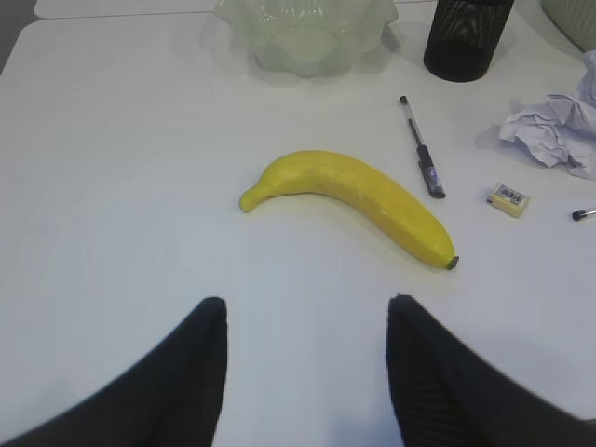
[request] Identify whether the yellow eraser is left or right of the gripper in the image.
A. left B. right
[reply] B. right
[request] How far must I translate sideways so my jaws align with the yellow banana?
A. 0.05 m right B. 0.05 m left
[reply] A. 0.05 m right
[request] What is the forward (approach-axis) distance from the jaw tips to the yellow banana?
A. 0.28 m B. 0.13 m C. 0.06 m
[reply] A. 0.28 m
[request] How far forward of the tool tip is the yellow eraser, along the tool axis?
A. 0.19 m B. 0.47 m C. 0.30 m D. 0.73 m
[reply] C. 0.30 m
